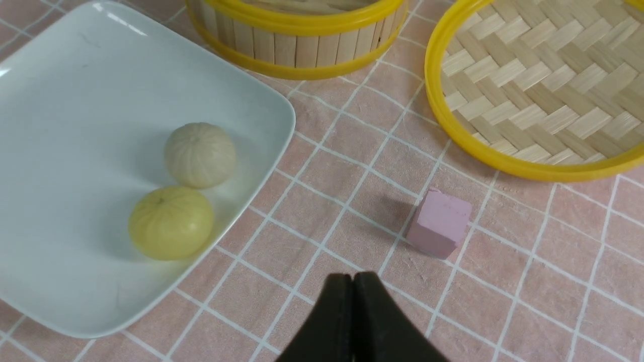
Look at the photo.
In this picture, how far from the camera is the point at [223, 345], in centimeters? Around 30.5 centimeters.
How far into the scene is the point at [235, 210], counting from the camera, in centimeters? Around 33.6 centimeters.
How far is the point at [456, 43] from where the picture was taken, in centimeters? Approximately 44.7 centimeters.
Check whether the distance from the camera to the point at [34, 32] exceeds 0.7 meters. No.
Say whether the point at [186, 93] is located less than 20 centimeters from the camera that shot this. No.
